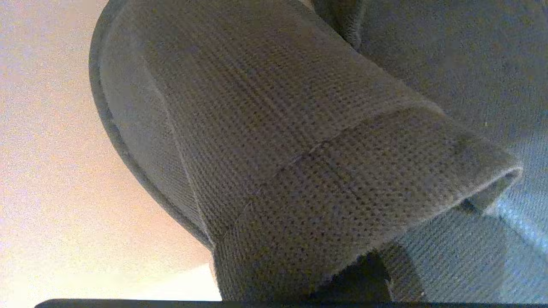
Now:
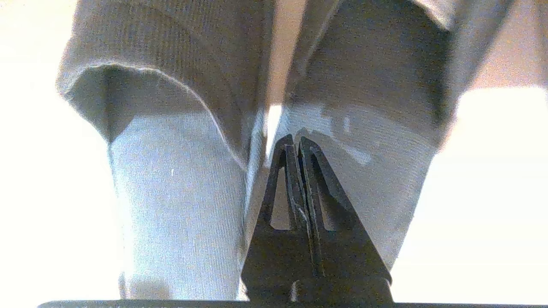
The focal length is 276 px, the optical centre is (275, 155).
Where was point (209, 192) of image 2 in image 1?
out of view
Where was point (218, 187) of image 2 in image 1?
out of view
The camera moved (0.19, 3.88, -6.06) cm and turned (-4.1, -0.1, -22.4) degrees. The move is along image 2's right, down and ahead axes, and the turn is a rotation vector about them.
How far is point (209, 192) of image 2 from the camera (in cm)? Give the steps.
Match in image 1: out of view, so can't triangulate
Depth ≈ 15.1 cm
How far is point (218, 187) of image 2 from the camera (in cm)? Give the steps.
Match in image 1: out of view, so can't triangulate
Depth ≈ 15.0 cm
